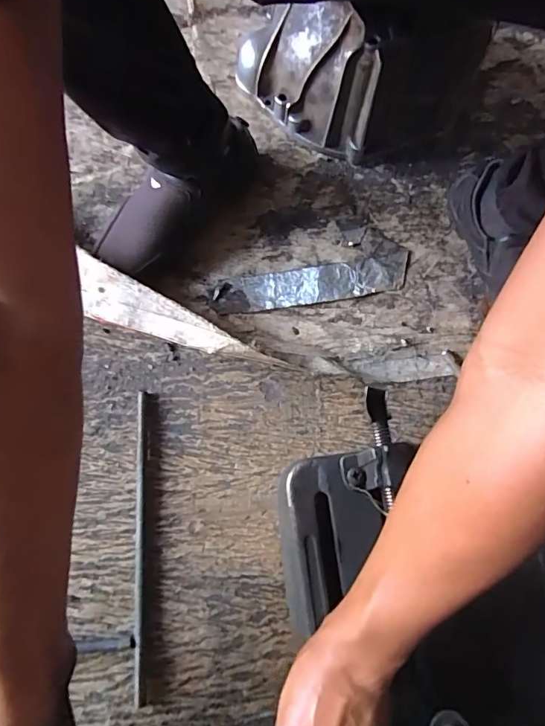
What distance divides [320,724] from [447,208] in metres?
0.569

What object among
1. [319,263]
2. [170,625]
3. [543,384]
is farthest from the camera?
[319,263]

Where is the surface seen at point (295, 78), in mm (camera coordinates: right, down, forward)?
(31, -377, 579)

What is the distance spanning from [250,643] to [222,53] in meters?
0.789

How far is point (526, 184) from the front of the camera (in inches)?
17.76

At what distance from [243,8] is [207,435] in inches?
26.61

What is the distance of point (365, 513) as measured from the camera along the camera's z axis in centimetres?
42.6

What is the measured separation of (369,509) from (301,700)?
0.155 m

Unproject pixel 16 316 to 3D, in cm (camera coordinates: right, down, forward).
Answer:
(-13.8, -2.6, 24.8)

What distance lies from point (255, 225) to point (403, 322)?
22.9 centimetres

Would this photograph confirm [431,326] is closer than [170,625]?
No

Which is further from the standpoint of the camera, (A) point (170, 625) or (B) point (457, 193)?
(B) point (457, 193)

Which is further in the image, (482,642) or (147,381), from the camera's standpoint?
(147,381)

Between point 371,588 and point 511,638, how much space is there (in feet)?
0.721

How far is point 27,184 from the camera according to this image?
21.4cm

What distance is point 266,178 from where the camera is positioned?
1.988ft

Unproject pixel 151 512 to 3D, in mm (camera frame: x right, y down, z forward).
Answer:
(-126, 156, 491)

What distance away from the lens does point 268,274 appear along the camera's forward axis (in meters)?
0.571

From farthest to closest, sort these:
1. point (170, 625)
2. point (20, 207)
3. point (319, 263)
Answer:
point (319, 263) > point (170, 625) > point (20, 207)

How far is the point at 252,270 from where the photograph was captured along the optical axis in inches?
22.53

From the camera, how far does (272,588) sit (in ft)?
1.549

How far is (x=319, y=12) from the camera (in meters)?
0.526

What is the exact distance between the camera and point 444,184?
24.08 inches
